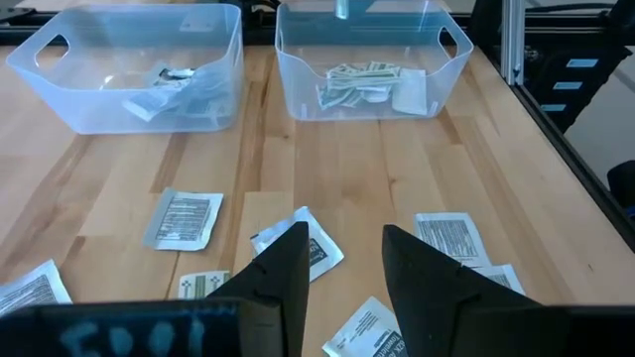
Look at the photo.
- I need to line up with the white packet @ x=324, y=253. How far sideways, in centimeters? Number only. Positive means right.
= -0.7
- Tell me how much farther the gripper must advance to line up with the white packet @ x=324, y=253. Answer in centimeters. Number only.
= 11.9
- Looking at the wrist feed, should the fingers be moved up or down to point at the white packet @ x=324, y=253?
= down
